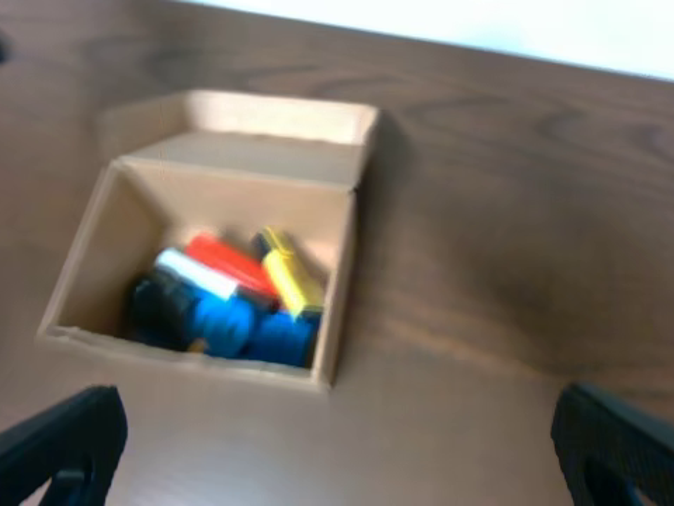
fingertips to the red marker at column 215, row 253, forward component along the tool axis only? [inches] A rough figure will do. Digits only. 11
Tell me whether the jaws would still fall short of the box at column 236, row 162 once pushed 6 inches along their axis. yes
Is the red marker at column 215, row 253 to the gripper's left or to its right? left
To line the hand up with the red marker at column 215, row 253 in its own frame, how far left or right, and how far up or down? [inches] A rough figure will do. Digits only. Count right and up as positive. (-4, -4)
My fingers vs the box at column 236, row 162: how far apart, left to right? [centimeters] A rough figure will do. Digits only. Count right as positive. -8
